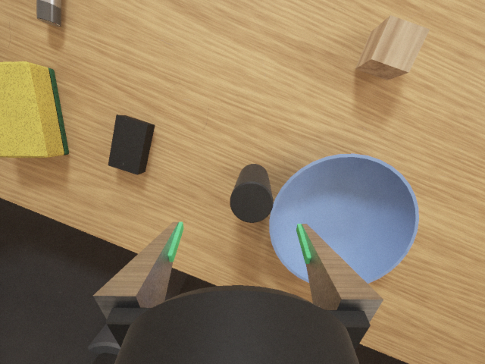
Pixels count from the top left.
1. To get my fingers lined up with the spot at (23,11), which way and how far do I move sideways?
Left by 22.0 cm.
2. On which side, left or right, of the fingers is the cube at (392,48)?
Right.
3. Within 2 cm, is the end effector aimed at the cylinder? Write 1 for yes and 0 for no.
1
4. Estimate how far the block at (130,144) sits to the left or right of the gripper tips.
Left by 11.5 cm.
